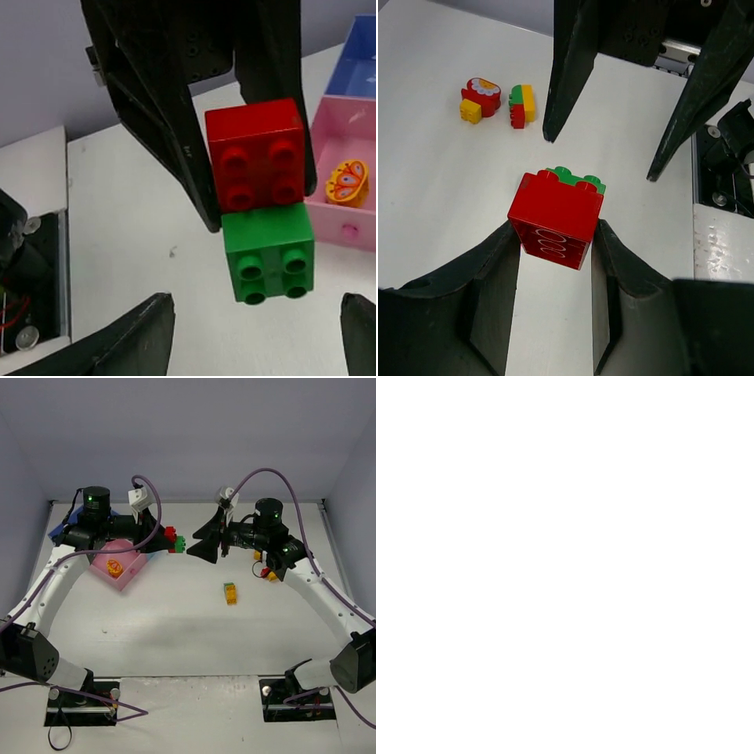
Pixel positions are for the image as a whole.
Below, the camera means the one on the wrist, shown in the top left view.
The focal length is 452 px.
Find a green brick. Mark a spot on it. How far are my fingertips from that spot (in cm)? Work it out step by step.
Where the fingertips would meet: at (256, 302), depth: about 14.9 cm
Green brick: at (267, 256), depth: about 15.8 cm
Ahead = object depth - fingertip depth = 15.8 - 14.9 = 0.9 cm
Right of the fingertips: about 0.4 cm
Down from the fingertips: about -1.5 cm
Straight-line distance = sqrt(ahead^2 + right^2 + down^2) = sqrt(0.9^2 + 0.4^2 + (-1.5)^2) = 1.8 cm
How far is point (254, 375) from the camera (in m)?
0.460
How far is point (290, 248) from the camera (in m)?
0.157
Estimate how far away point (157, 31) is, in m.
0.148
